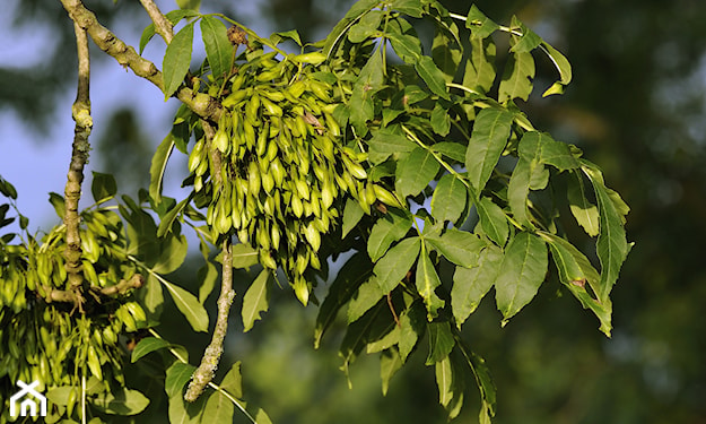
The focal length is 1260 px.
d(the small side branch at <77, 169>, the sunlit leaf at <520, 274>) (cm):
33.6
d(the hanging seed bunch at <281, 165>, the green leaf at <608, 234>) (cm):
21.9
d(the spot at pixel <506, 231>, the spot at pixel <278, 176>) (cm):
15.3
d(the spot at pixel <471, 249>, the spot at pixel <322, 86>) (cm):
15.2
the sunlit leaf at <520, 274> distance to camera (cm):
81.7
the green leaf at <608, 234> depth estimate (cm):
83.2
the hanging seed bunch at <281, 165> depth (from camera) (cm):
81.8
